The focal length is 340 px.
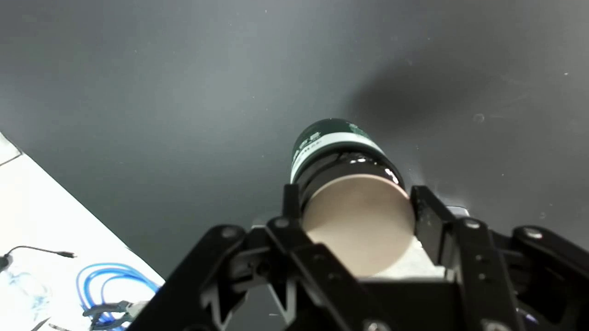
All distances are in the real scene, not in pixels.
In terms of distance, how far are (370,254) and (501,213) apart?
0.285 meters

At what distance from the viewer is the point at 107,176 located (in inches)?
18.42

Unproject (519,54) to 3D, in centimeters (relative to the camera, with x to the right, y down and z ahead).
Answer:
(20.1, -10.2, 30.5)

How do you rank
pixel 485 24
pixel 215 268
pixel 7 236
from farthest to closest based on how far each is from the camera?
pixel 7 236
pixel 485 24
pixel 215 268

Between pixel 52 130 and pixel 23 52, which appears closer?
pixel 23 52

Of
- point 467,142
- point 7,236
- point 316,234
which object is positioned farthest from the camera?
point 7,236

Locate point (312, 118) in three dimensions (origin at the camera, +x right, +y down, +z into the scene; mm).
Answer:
(17, -54, 371)

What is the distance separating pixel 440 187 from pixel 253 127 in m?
0.221

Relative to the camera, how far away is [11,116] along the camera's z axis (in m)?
0.452

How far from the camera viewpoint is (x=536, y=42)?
0.299 meters

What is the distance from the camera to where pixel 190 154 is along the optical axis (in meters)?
0.423

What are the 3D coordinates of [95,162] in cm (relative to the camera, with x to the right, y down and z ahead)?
(-27.4, -0.6, 46.1)

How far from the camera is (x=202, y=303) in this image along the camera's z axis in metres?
0.085

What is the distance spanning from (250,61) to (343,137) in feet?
0.663

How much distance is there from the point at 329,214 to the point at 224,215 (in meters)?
0.318

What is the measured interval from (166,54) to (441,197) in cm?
34.2

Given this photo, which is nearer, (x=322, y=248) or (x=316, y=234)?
(x=322, y=248)

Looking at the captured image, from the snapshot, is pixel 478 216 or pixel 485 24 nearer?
pixel 485 24

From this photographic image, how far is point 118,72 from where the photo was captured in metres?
0.391

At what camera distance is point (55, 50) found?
39.3 centimetres

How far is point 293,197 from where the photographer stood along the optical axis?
146 millimetres

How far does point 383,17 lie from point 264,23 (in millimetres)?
114

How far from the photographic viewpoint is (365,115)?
35.8cm
